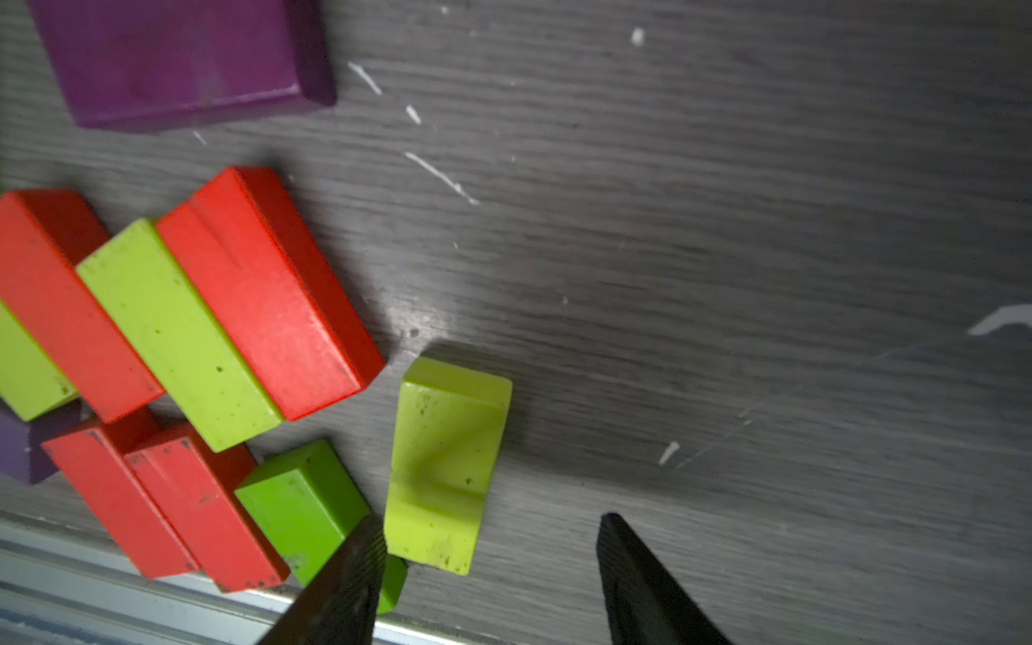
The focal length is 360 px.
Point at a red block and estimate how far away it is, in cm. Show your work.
Pixel: (238, 238)
Opposite edges: (223, 327), (325, 259)
Apparent size = √((325 − 223)² + (327 − 259)²) = 123 px
True size ≈ 3.1 cm
Distance = focal length × true size / apparent size = 360 × 3.1 / 123 = 9.1 cm
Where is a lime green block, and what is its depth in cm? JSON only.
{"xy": [134, 276], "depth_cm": 9.3}
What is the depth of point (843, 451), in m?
0.096
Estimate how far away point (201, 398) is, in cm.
10.4
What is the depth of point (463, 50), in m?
0.078
